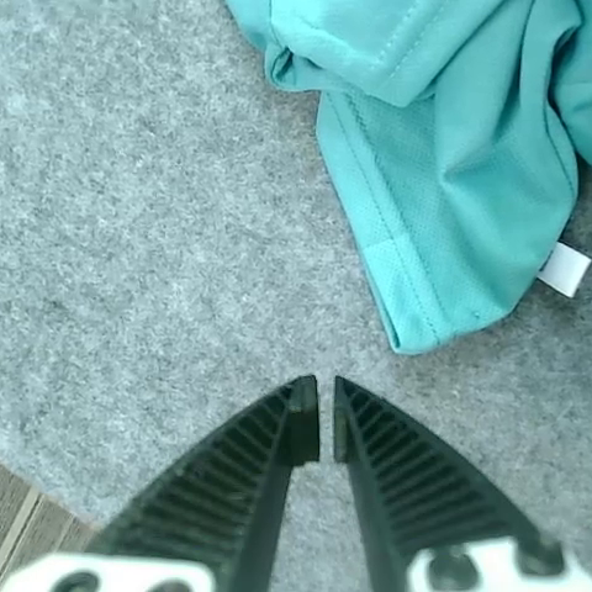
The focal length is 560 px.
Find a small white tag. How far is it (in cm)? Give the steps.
Position in the image: (563, 271)
Edges: (553, 289), (574, 250)
Size in the image = sqrt((574 - 553)**2 + (289 - 250)**2) = 44 px
Actual size ~ 1.4 cm
Depth = focal length * actual size / size in the image = 560 * 1.4 / 44 = 17.8 cm
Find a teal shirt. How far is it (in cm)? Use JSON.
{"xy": [461, 105], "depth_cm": 16.1}
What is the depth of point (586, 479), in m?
0.195
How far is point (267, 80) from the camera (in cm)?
20.0
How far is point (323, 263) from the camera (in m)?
0.205
